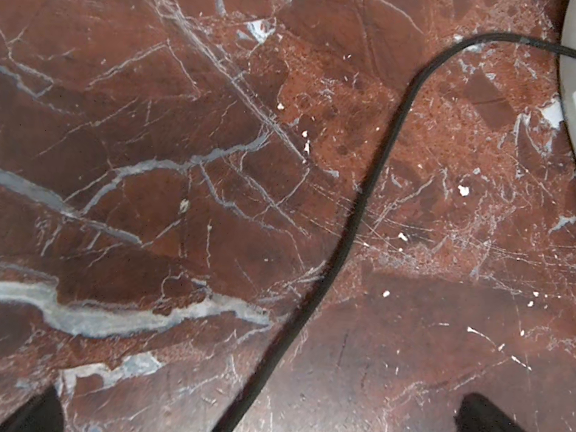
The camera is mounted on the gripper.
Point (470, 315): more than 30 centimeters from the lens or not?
nope
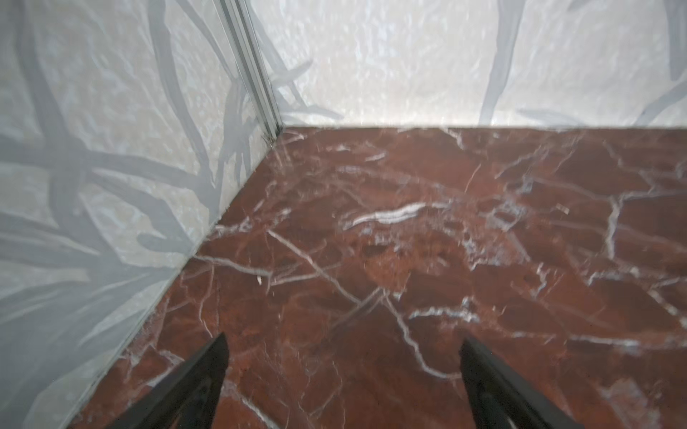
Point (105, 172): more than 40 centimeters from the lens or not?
nope
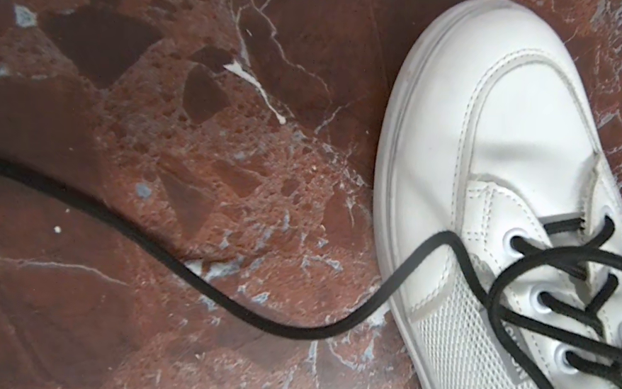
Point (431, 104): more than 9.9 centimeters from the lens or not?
yep
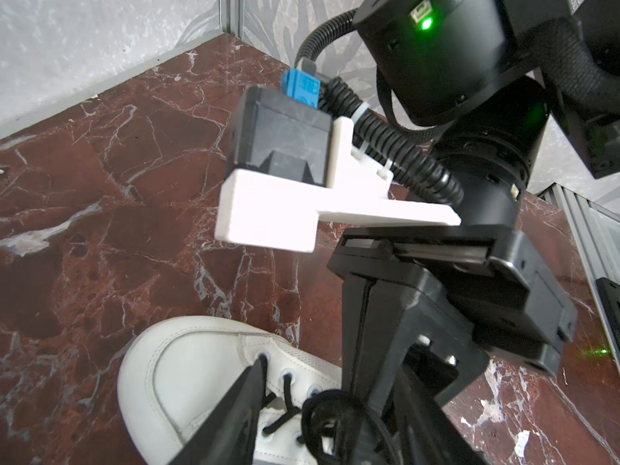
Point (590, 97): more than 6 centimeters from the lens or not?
yep
